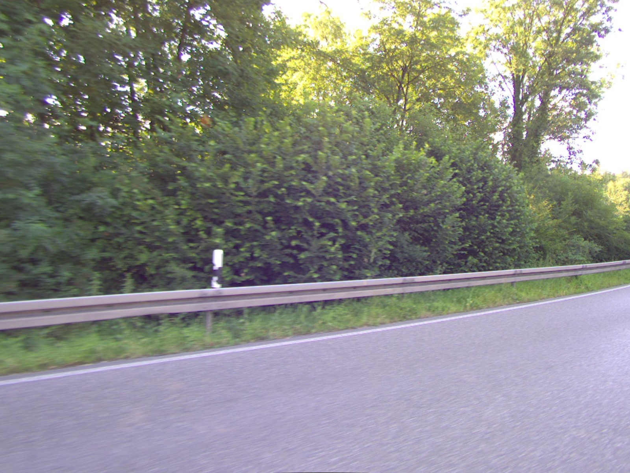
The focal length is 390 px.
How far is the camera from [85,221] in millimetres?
7093

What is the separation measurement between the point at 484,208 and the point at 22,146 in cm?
1207

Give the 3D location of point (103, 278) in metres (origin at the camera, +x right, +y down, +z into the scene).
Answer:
(-3.85, 0.74, 7.15)

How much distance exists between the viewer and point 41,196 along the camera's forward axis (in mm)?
7025

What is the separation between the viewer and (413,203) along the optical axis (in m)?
10.5

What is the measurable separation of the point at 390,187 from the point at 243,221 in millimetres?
4378

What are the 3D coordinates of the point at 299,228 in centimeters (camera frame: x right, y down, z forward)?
(-30, -16, 763)

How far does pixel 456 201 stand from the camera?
1058 centimetres

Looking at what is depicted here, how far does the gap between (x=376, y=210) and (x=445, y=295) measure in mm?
2338

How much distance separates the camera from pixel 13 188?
19.8 ft

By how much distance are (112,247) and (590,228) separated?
67.5ft

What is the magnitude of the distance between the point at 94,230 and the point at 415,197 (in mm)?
7324

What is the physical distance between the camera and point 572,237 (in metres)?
16.9

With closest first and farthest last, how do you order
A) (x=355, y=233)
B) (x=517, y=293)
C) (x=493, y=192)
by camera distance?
(x=355, y=233) → (x=517, y=293) → (x=493, y=192)

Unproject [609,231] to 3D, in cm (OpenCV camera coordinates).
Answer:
(1419, -24, 1835)

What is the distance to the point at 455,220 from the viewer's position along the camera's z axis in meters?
11.1

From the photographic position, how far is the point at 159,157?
7407 millimetres

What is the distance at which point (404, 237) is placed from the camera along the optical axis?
10.4 metres

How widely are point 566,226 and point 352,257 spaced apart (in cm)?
1255

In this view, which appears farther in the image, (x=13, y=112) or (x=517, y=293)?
(x=517, y=293)

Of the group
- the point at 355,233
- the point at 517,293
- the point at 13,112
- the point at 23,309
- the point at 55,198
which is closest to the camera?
the point at 23,309

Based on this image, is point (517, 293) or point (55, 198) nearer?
point (55, 198)

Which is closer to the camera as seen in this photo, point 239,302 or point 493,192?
point 239,302
